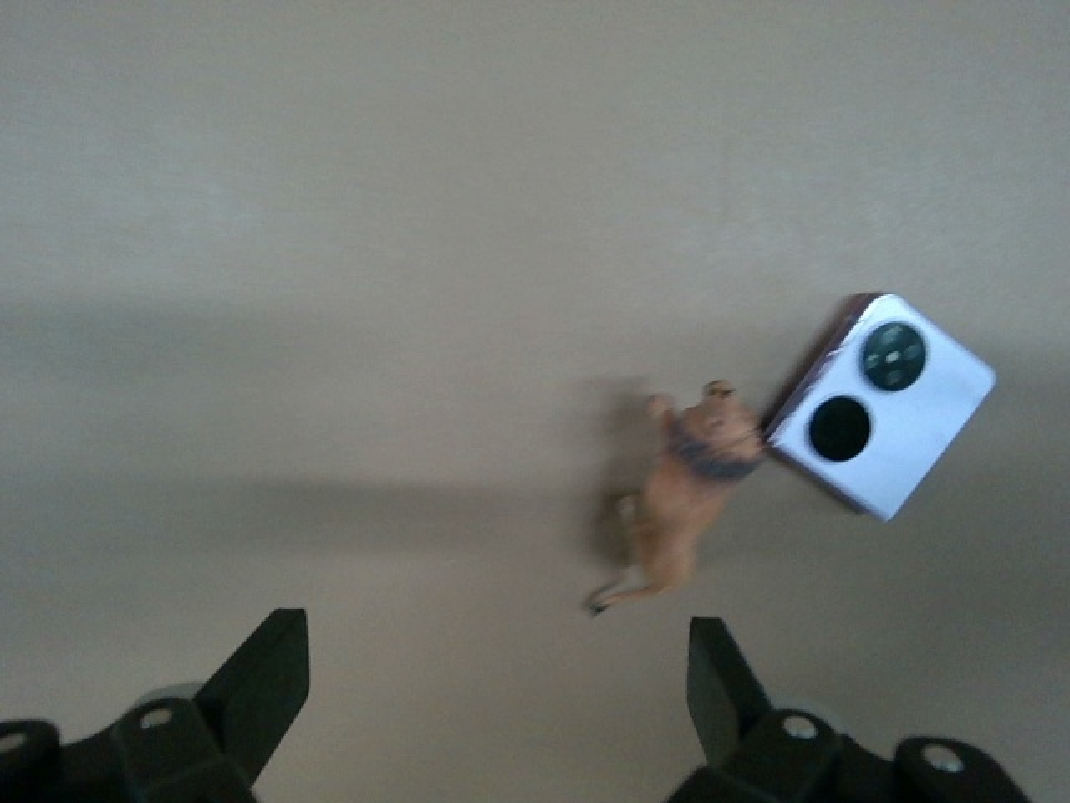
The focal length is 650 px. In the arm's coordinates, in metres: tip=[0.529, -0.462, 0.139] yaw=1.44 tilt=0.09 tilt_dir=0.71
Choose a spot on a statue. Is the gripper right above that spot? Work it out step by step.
Statue: pixel (686, 502)
Spot straight below the gripper: (498, 497)
Error right in the picture ≈ 0.073 m
Error up in the picture ≈ 0.012 m
Picture right, in the arm's axes = (cos(yaw), sin(yaw)) = (cos(1.44), sin(1.44)) = (0.130, 0.991)
Picture up, in the arm's axes = (-sin(yaw), cos(yaw)) = (-0.991, 0.130)
Move = error right * picture right + error up * picture up = 0.073 * (0.130, 0.991) + 0.012 * (-0.991, 0.130) = (-0.002, 0.074) m
Goal = tip + move = (0.529, -0.462) + (-0.002, 0.074) = (0.527, -0.388) m
Distance to move = sqrt((-0.002)^2 + 0.074^2) = 0.074 m
Lined up (within 0.02 m)? 0.074 >= 0.02, so no
